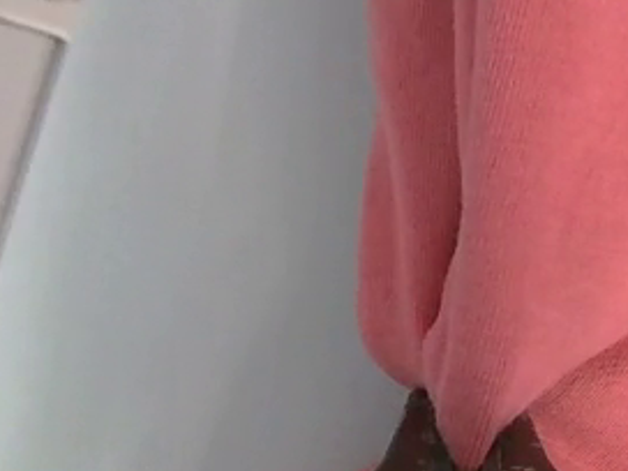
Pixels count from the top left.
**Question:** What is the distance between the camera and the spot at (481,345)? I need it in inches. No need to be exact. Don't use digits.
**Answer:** Five inches.

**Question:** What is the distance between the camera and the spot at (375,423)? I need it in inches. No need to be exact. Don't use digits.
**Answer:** Seven inches.

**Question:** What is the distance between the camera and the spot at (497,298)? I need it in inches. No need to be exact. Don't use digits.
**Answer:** Five inches.

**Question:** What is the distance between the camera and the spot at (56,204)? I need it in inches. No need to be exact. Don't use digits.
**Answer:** Seven inches.

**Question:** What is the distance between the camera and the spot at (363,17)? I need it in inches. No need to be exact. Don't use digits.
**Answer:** Seven inches.

